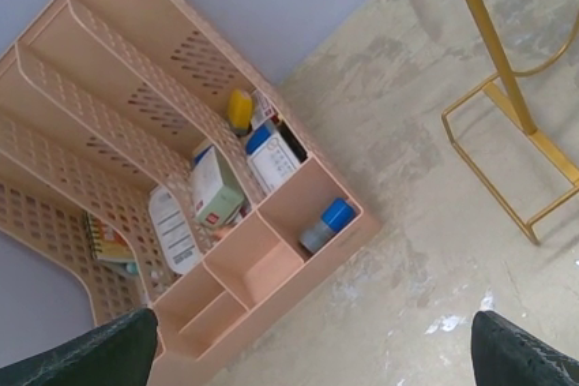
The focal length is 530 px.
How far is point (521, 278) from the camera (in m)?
0.473
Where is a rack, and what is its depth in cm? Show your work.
Location: (96, 112)
Edges: (12, 46), (280, 316)
Apparent span = √((280 - 12)² + (316 - 46)²) = 380 px
Real span ≈ 40.7 cm
Distance = focal length × real span / apparent span = 530 × 40.7 / 380 = 56.8 cm
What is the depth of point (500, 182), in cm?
52.0
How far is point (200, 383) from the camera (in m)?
0.607
